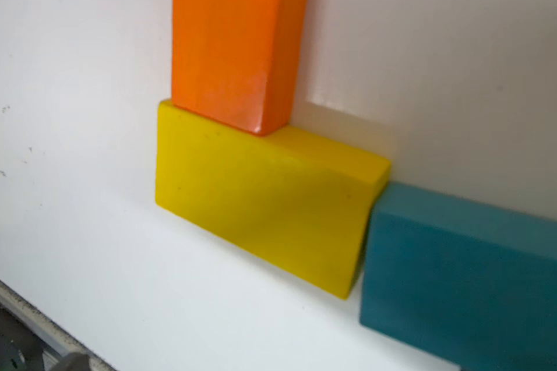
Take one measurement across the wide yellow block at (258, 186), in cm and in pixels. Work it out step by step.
Physical size ≈ 3.0 cm
Opposite edges: (238, 246), (278, 129)
Apparent size = √((278 − 238)² + (246 − 129)²) = 124 px
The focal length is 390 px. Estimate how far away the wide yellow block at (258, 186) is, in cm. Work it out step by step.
Distance from the camera = focal length × physical size ÷ apparent size = 390 × 3.0 ÷ 124 = 9.4 cm
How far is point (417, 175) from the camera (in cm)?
9.0
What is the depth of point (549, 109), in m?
0.075
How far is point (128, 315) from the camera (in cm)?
15.8
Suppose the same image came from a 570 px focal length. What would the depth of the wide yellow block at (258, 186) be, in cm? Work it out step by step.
Distance from the camera = focal length × physical size ÷ apparent size = 570 × 3.0 ÷ 124 = 13.8 cm
